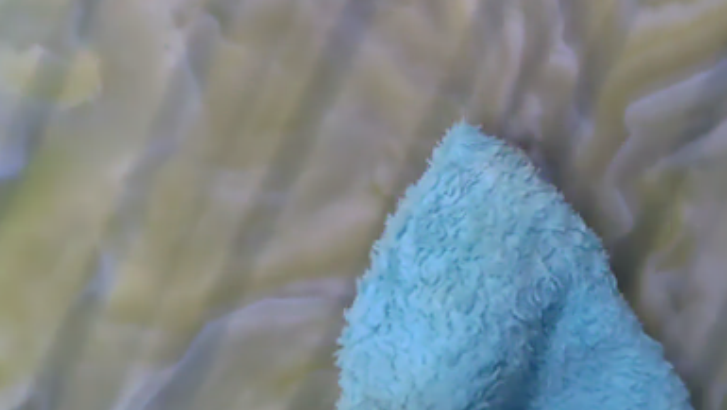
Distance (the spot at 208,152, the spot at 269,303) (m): 0.053
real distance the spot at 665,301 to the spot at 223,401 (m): 0.153
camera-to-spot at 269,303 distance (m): 0.289
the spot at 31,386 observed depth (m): 0.297
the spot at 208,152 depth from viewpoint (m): 0.286
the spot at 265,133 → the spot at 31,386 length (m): 0.114
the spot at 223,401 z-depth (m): 0.294
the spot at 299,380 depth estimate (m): 0.291
